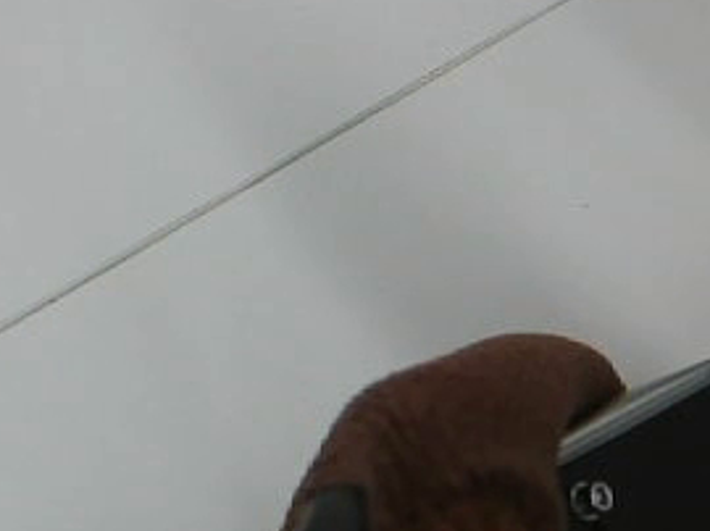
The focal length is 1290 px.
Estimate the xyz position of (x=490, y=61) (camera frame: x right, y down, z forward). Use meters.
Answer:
(0.060, -0.090, 0.568)

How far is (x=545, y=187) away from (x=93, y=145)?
200 millimetres

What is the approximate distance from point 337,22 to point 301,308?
14.5 centimetres

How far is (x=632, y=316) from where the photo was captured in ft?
1.651

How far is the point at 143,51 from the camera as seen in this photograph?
597mm

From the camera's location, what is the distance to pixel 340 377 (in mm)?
507

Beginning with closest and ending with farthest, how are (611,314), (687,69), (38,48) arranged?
(611,314), (687,69), (38,48)

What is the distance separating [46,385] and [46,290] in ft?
0.141

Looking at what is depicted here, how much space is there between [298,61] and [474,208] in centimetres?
11.2

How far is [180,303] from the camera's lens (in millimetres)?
532

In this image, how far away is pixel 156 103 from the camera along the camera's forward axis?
1.907 feet

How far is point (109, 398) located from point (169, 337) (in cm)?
3.4

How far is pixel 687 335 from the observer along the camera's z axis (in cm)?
49.6

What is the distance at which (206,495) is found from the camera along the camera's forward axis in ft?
1.615

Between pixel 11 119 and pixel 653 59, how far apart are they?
286 millimetres

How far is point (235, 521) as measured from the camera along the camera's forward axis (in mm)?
486

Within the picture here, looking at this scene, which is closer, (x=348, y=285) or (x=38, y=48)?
(x=348, y=285)

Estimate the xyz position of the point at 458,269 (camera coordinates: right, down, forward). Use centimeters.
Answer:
(4.2, 0.2, 52.3)

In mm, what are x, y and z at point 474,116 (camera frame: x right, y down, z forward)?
(52, -64, 556)

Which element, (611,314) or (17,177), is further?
(17,177)

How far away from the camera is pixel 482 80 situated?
22.22 inches

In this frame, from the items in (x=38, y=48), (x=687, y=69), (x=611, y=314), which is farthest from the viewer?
(x=38, y=48)
